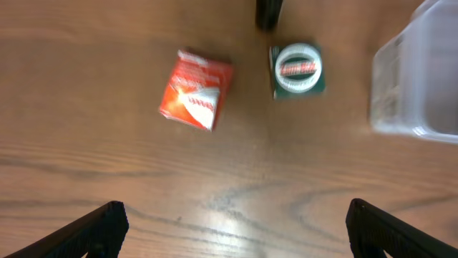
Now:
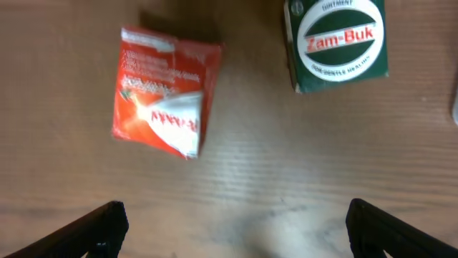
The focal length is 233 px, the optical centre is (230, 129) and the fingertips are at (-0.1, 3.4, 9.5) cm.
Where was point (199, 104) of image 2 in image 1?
[217, 96]
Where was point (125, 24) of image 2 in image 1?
[180, 49]
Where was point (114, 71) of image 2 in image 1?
[167, 74]
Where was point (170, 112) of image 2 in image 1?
[199, 98]
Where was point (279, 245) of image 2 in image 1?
[261, 214]
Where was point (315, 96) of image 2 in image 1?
[286, 104]
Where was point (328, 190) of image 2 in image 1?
[297, 170]
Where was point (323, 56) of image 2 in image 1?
[288, 77]
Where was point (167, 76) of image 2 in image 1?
[200, 77]
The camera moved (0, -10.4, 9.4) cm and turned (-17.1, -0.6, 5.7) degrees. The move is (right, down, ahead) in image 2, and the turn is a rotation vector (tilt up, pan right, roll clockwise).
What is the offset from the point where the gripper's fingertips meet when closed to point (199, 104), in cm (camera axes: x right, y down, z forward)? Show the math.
Match in image 1: (217, 96)
Lens distortion: small
Corrected for the turn = (217, 96) rotated by (17.1, 0.6, -5.7) degrees = (211, 21)
Disparity in y = 21 − 104 = -83 px
Pixels from centre = 21 − 129 = -108 px
Depth = (focal length × move down − pixels from centre × move ahead) / disparity = (233 × (-10.4) − (-108) × 9.4) / (-83) = (-2423.2 − (-1015.2)) / (-83) = -1408 / (-83) = 17.0 cm
Right of the camera = (x − centre x) × depth / focal length = (199 − 230) × 17.0 / 233 = -2.3 cm
Down from the camera = (y − centre y) × depth / focal length = (104 − 129) × 17.0 / 233 = -1.8 cm
From the fingertips = (right, down, depth) − fingertips = (-2.3, -1.8, 17.0) − (-0.1, 3.4, 9.5) = (-2.2, -5.2, 7.5) cm
If I closed now, would that point be between the fingertips? no
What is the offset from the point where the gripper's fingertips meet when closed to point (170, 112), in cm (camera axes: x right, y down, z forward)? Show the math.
Match in image 1: (199, 98)
Lens distortion: small
Corrected for the turn = (199, 98) rotated by (17.1, 0.6, -5.7) degrees = (192, 26)
Disparity in y = 26 − 112 = -86 px
Pixels from centre = 26 − 129 = -103 px
Depth = (focal length × move down − pixels from centre × move ahead) / disparity = (233 × (-10.4) − (-103) × 9.4) / (-86) = (-2423.2 − (-968.2)) / (-86) = -1455 / (-86) = 16.9 cm
Right of the camera = (x − centre x) × depth / focal length = (170 − 230) × 16.9 / 233 = -4.4 cm
Down from the camera = (y − centre y) × depth / focal length = (112 − 129) × 16.9 / 233 = -1.2 cm
From the fingertips = (right, down, depth) − fingertips = (-4.4, -1.2, 16.9) − (-0.1, 3.4, 9.5) = (-4.3, -4.6, 7.4) cm
If I closed now, would that point be between the fingertips? no
